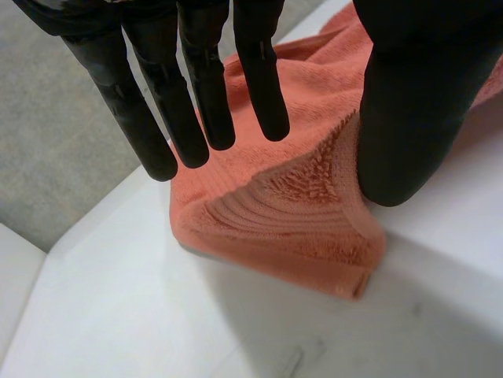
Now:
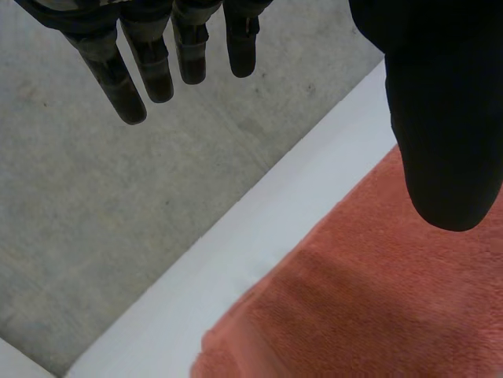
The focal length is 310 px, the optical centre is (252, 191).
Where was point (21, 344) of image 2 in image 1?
[5, 220]
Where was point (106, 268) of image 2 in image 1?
[84, 153]
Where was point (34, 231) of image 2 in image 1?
[3, 107]
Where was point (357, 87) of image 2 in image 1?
out of view
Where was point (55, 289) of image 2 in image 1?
[33, 170]
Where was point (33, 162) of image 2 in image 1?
out of view
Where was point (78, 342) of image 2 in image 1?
[61, 222]
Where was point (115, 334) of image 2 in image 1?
[98, 212]
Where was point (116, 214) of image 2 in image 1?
[92, 97]
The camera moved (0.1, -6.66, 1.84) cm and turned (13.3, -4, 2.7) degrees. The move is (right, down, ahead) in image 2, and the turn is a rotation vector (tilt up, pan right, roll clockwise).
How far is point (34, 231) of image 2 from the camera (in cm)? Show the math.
Same point in image 1: (3, 107)
Lens distortion: small
Corrected for the turn = (3, 107) rotated by (-13.3, 4, -2.7) degrees = (42, 193)
Parallax in y = 193 - 231 = -38 px
Pixels from centre = 193 - 191 = 2 px
Depth = (focal length * move down - pixels from centre * move ahead) / parallax = (310 * (-6.66) - 2 * 1.84) / (-38) = (-2064.6 - 3.68) / (-38) = -2068.28 / (-38) = 54.4 cm
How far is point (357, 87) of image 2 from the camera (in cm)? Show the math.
Same point in image 1: out of view, so can't triangulate
Depth by eye: about 75.2 cm
